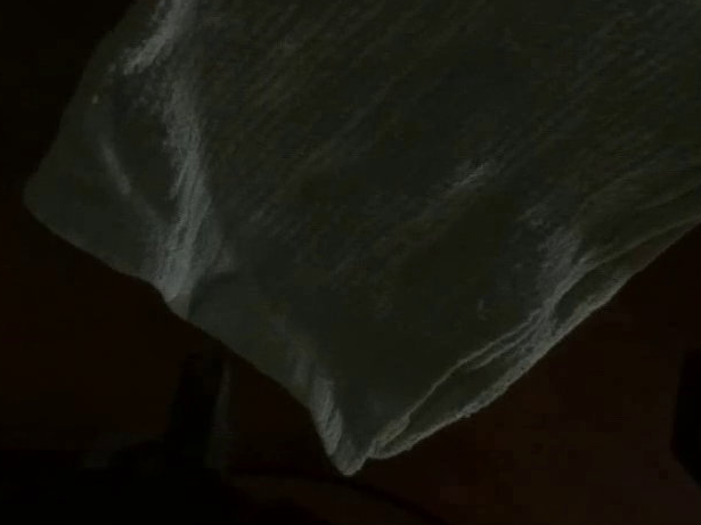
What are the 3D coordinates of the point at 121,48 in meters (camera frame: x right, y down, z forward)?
(-0.073, -0.068, 0.262)

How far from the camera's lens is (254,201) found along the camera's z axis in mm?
292

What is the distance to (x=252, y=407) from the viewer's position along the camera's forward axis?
0.351 metres

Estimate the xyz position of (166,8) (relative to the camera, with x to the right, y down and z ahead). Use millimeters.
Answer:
(-57, -79, 258)

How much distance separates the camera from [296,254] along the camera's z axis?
301 millimetres

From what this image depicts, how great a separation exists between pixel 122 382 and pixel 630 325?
8.14 inches

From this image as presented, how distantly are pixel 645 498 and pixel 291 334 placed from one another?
185 millimetres

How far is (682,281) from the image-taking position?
325 mm

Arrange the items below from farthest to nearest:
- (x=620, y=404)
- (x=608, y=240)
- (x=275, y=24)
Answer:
(x=620, y=404) → (x=608, y=240) → (x=275, y=24)

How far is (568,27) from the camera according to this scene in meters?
0.268

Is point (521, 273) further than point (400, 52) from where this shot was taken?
Yes

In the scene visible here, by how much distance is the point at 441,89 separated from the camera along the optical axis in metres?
0.275

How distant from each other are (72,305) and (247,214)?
8.8 cm

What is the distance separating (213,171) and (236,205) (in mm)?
15

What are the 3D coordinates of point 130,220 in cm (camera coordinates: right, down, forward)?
(-7.8, -1.5, 29.1)

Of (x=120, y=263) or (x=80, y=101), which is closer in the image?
(x=80, y=101)

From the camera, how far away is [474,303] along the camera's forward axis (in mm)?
306

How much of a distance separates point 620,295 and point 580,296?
0.99 inches

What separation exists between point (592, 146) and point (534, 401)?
11.9cm

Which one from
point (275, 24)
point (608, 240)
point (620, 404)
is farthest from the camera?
point (620, 404)

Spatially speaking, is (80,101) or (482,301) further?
(482,301)

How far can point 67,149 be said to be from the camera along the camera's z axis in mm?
280

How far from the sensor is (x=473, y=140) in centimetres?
28.3
